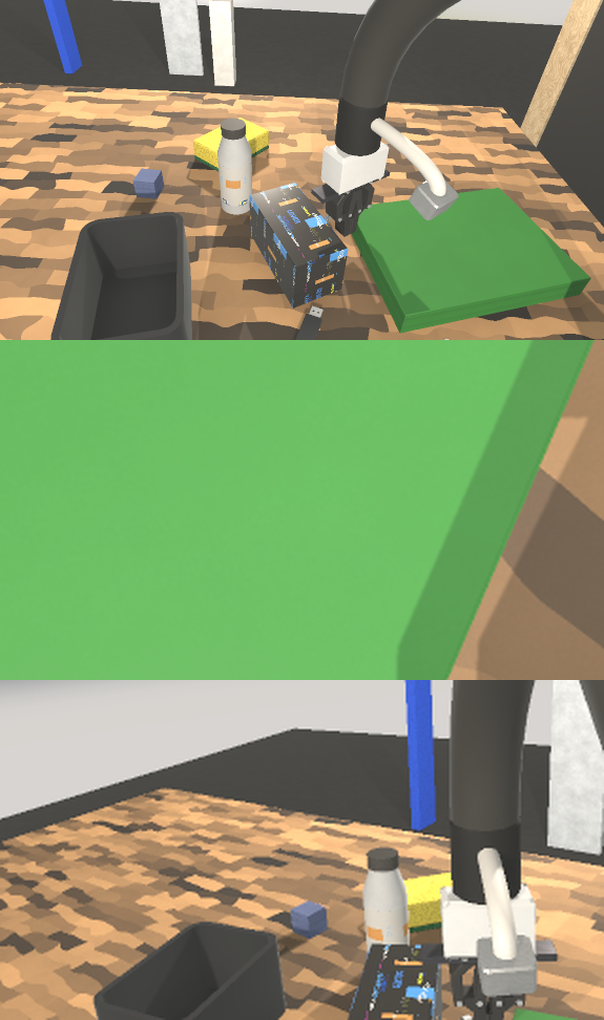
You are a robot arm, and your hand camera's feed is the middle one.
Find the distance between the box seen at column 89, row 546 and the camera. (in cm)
~11.7cm
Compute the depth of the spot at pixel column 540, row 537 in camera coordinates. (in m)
~0.134m
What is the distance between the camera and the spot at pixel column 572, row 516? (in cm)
~13.3cm
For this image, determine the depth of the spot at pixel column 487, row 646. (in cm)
~14.0cm
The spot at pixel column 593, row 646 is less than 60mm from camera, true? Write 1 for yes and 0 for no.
0
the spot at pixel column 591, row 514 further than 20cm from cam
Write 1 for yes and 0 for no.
0
